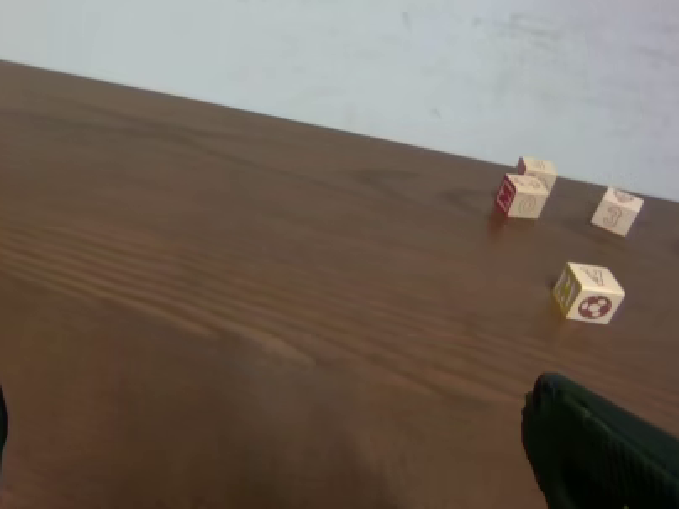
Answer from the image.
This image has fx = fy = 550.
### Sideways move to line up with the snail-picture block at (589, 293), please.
Right: 22.2 cm.

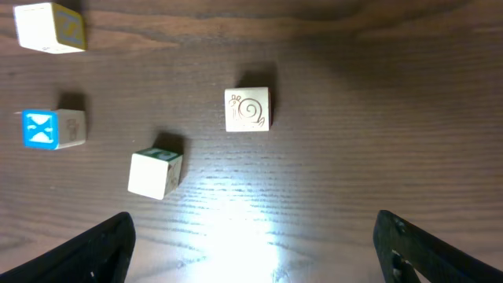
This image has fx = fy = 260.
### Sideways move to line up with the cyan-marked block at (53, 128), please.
Left: 15.4 cm.

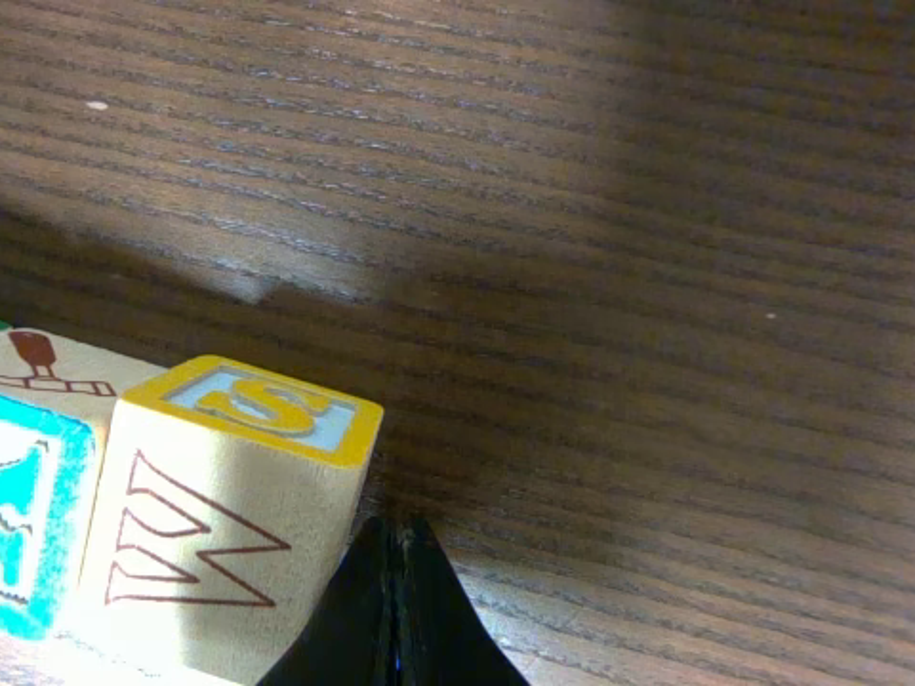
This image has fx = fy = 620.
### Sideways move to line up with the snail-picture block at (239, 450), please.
Left: 1.6 cm.

